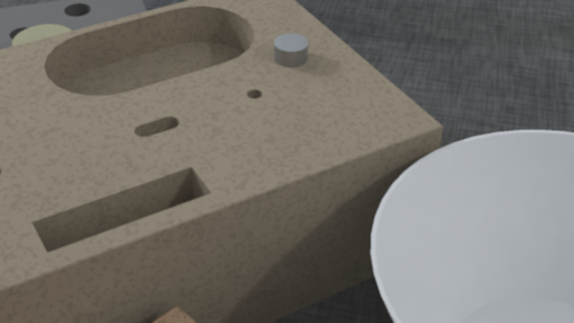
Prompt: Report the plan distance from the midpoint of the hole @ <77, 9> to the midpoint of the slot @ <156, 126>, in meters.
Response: 0.195 meters

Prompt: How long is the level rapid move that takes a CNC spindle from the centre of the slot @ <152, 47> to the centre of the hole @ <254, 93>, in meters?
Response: 0.060 meters

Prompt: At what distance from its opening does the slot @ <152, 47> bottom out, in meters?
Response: 0.020 meters

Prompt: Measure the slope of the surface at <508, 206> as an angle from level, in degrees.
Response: 61°

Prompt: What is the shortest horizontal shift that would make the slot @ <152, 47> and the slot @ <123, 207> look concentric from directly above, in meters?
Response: 0.108 meters

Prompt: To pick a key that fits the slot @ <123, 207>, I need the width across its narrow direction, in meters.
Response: 0.017 meters

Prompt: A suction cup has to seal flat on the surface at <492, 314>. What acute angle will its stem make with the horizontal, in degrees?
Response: 90°

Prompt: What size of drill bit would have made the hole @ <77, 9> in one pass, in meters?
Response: 0.016 meters

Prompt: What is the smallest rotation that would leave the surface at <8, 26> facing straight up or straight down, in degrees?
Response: 1°

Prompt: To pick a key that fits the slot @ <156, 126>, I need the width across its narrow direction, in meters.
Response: 0.009 meters

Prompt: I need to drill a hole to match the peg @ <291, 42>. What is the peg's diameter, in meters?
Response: 0.015 meters

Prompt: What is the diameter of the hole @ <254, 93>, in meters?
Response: 0.007 meters

